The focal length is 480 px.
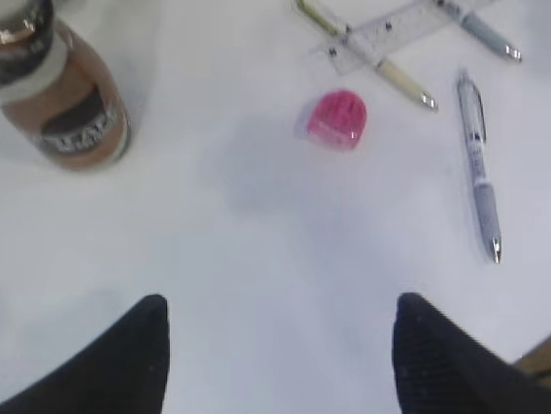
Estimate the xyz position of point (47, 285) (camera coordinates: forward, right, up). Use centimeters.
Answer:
(29.3, -13.9, -4.8)

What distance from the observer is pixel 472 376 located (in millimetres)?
82

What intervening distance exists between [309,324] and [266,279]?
0.128ft

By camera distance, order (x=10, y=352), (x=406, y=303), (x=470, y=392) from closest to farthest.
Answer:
1. (x=470, y=392)
2. (x=406, y=303)
3. (x=10, y=352)

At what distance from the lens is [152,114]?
12.93 inches

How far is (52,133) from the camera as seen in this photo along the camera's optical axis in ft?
0.806

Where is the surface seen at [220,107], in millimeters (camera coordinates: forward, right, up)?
(335, -39, 70)

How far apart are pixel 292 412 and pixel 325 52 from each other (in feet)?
0.815

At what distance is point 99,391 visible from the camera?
77 millimetres

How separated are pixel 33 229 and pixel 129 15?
0.166 meters

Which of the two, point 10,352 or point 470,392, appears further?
point 10,352

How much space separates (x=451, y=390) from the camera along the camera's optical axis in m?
0.087

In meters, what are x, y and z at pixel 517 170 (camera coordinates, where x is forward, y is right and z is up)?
(0.348, 0.174, 0.026)

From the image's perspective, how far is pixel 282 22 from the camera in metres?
0.359

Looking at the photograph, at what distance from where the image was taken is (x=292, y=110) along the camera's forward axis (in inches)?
13.42

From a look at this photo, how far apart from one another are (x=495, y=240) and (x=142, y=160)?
0.794 feet

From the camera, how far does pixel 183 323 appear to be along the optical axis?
29.6 cm

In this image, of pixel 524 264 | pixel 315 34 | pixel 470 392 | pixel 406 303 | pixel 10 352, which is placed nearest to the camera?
pixel 470 392

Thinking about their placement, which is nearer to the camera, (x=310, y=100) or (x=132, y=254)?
(x=132, y=254)

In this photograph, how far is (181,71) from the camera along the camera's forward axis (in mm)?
339

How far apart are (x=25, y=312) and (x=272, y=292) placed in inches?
5.84

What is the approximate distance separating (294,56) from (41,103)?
0.619 ft

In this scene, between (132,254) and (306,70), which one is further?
(306,70)
